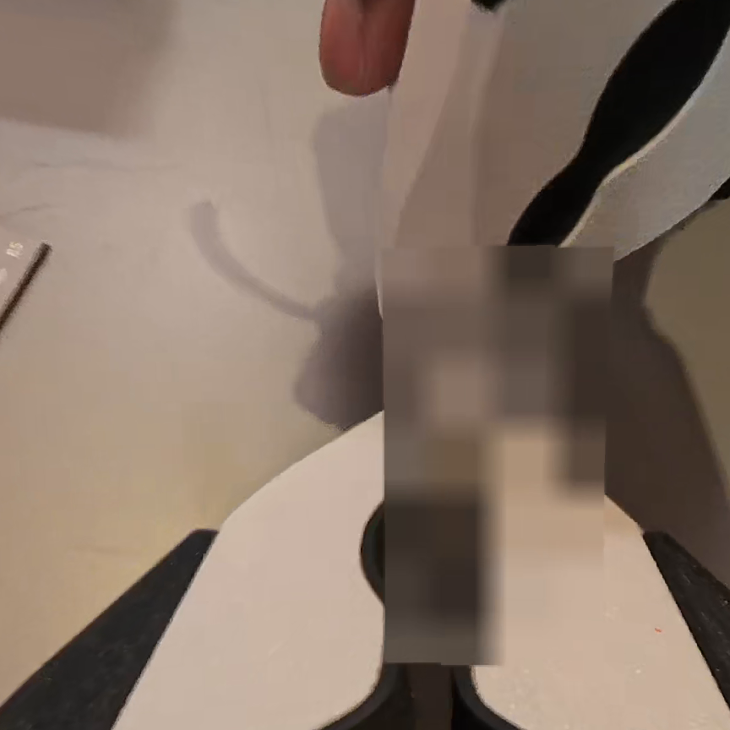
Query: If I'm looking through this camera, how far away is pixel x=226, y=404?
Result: about 0.175 m
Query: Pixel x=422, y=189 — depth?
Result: about 0.105 m
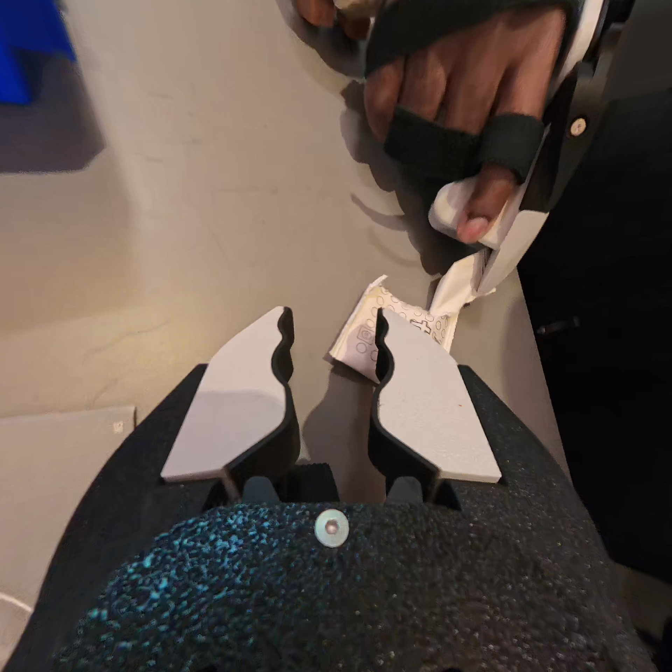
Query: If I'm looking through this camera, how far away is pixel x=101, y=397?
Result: about 0.108 m
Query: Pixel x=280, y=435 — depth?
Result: about 0.069 m
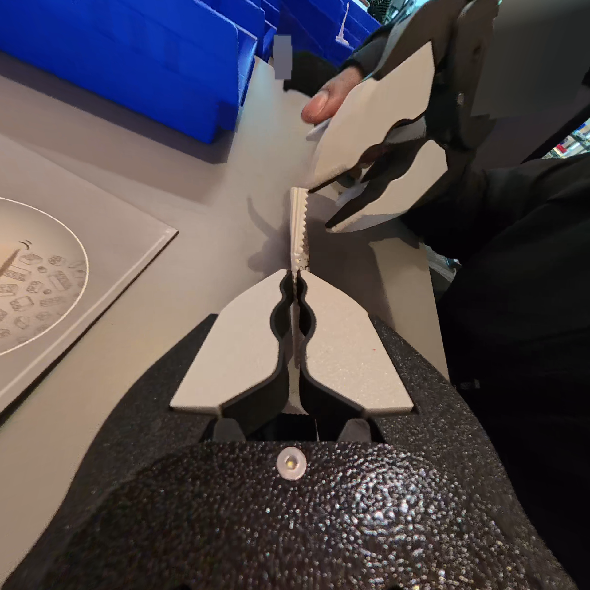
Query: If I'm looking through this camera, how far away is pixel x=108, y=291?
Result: about 0.151 m
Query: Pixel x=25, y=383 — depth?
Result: about 0.114 m
